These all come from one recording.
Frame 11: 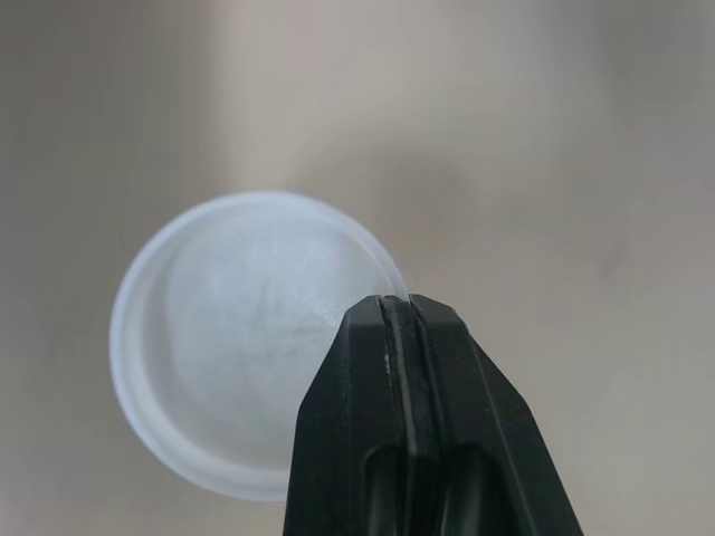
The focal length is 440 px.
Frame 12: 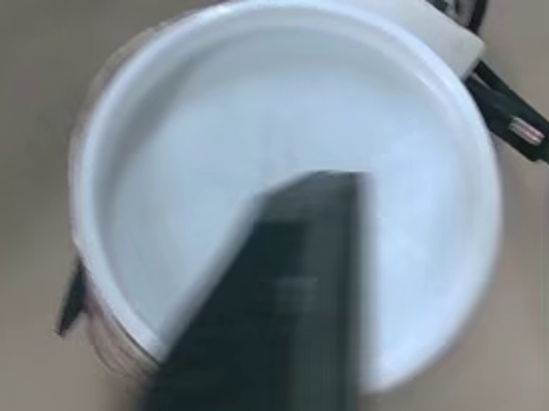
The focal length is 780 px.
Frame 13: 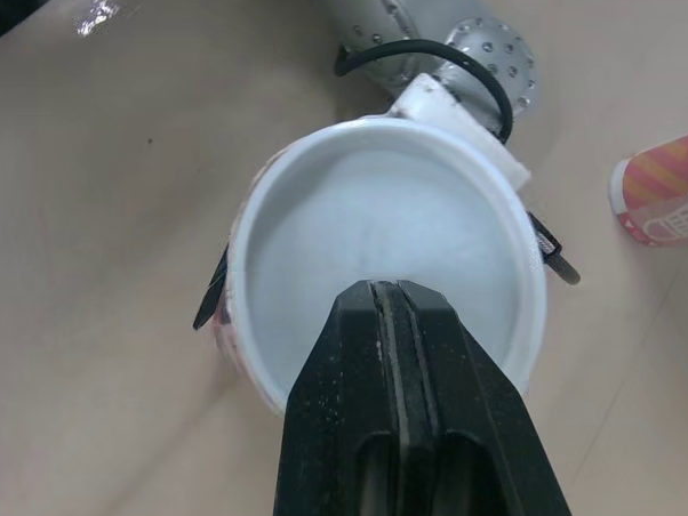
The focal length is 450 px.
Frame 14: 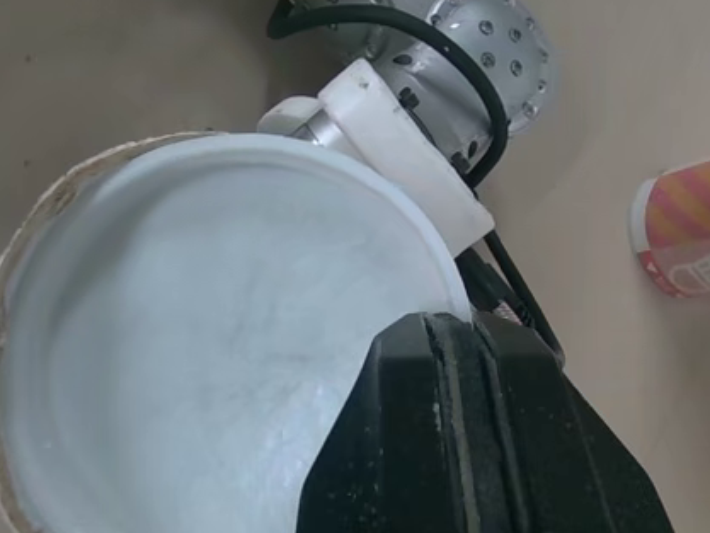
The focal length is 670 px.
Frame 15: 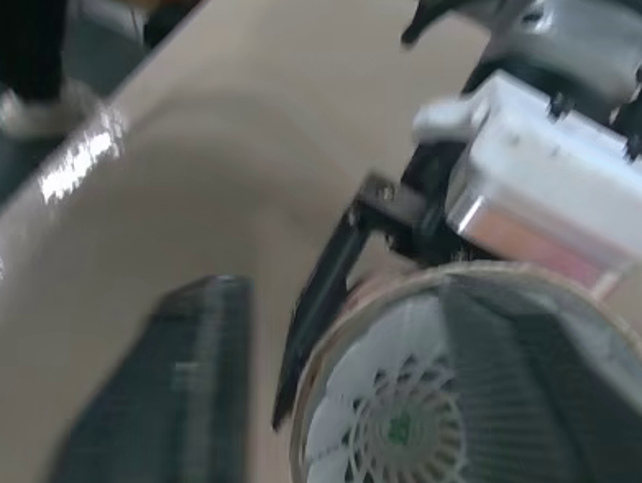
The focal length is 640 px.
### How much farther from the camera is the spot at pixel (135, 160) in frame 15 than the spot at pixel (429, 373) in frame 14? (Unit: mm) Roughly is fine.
222

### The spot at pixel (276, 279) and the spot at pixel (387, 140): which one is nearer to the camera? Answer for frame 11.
spot at pixel (276, 279)

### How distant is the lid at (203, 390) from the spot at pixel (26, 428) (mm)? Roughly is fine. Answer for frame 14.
25

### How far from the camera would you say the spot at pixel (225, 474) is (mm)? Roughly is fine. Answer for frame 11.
94

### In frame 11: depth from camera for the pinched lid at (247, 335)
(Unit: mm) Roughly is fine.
105

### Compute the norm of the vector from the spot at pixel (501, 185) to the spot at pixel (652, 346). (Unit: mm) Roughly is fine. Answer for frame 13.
253

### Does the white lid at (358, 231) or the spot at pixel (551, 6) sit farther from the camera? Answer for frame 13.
spot at pixel (551, 6)

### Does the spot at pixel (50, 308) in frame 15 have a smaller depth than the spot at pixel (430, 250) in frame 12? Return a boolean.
False

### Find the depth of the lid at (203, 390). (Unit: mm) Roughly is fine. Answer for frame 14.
105

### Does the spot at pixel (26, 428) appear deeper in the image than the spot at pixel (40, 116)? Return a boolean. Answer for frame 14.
False

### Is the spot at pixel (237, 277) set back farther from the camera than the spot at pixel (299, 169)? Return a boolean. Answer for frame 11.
False

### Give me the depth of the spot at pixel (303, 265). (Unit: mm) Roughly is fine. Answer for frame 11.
105

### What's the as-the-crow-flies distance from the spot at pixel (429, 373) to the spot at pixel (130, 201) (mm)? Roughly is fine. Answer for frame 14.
52

